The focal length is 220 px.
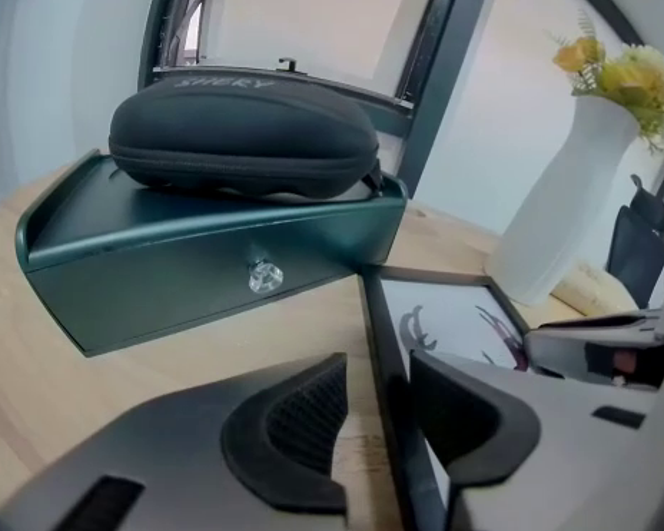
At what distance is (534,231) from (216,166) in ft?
0.861

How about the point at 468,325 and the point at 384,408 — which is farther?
the point at 468,325

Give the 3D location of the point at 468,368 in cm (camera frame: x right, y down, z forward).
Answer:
(5.2, 4.3, 7.1)

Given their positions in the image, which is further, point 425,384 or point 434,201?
point 434,201

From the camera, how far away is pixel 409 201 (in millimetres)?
384

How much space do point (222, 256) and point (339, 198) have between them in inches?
2.95

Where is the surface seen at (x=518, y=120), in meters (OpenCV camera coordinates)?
(0.608, -0.498, 0.464)

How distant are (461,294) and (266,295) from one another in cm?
16.1

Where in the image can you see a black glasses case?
(242, 139)

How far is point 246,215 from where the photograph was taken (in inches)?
4.14

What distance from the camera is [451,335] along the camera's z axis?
0.135 metres

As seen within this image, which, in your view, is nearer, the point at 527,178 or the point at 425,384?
the point at 425,384

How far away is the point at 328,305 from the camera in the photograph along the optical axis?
15.6cm

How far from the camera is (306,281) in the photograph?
15.6cm

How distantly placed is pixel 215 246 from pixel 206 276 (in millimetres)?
19

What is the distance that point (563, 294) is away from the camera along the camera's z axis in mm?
191

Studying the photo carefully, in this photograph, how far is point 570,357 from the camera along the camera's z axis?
0.253 ft

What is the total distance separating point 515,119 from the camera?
46.5cm
